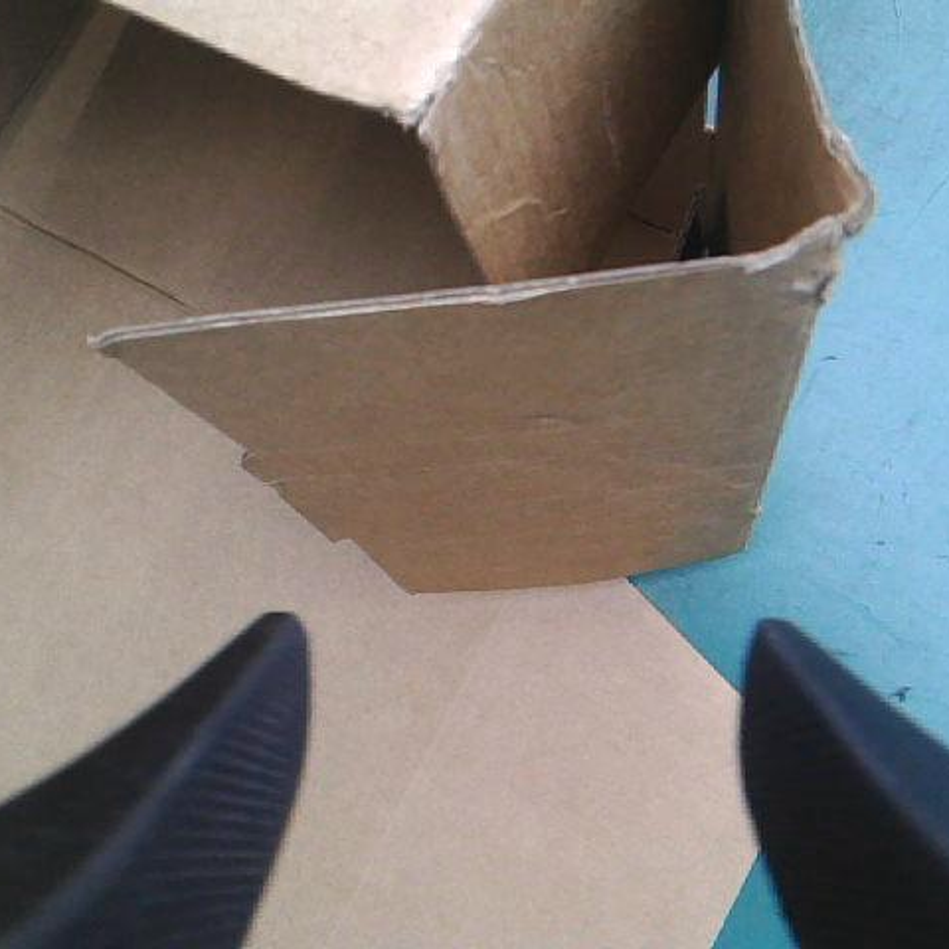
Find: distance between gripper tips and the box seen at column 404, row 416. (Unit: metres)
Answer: 0.062 metres
